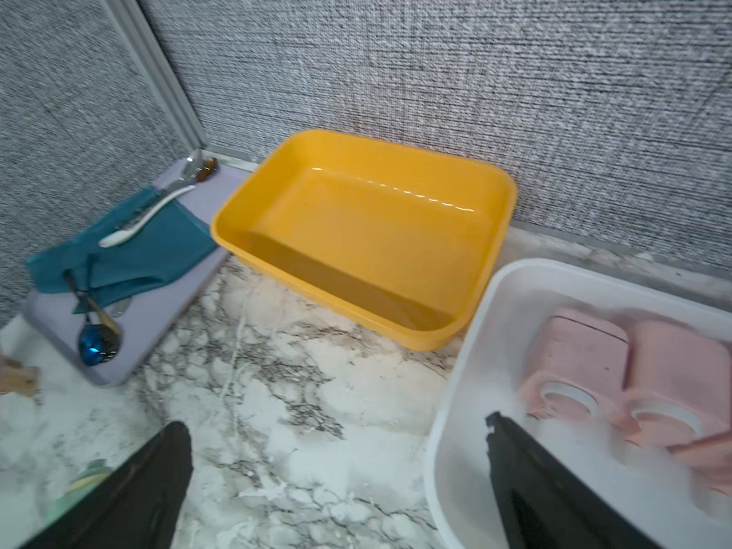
I need to know if the surface at column 364, row 428 is closer than 410 millimeters to the camera. Yes or no?
Yes.

Identify the one closer to the camera: the surface at column 347, row 51 or the surface at column 661, row 171. Tell me briefly.
The surface at column 661, row 171, it seems.

I need to know: is the surface at column 256, row 352 over 200 millimeters from the camera? Yes or no?
Yes.

Under 200 millimeters from the camera, the surface at column 570, row 378? Yes or no?
No.

i need the depth for the surface at column 249, row 179
(in mm) A rough figure will do. Tell me briefly.
Around 450 millimeters.

How far away from the viewer does the surface at column 287, row 110 sit in mm? A rough figure will do. Tell me briefly.
535 millimeters or so.

